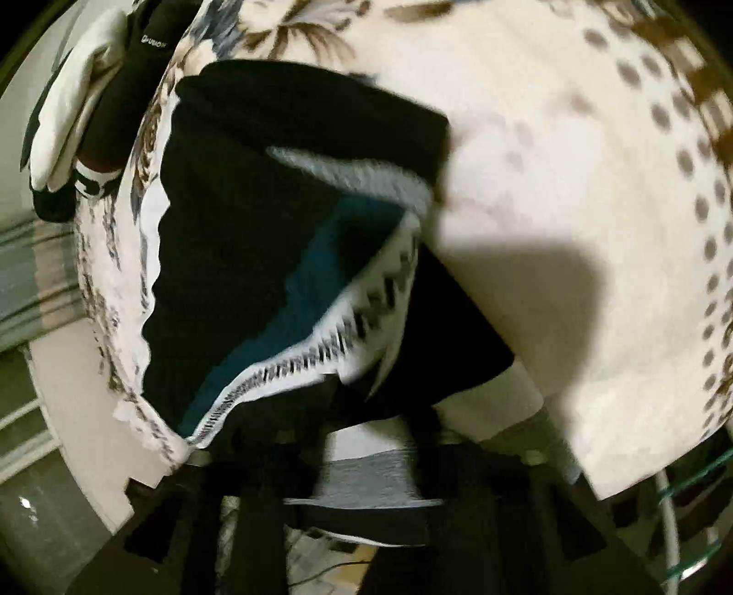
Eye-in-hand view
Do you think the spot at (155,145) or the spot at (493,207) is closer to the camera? The spot at (493,207)
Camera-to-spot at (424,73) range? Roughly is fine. 8 centimeters
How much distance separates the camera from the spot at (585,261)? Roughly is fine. 8 centimeters
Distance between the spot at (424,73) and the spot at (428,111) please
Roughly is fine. 2 centimeters
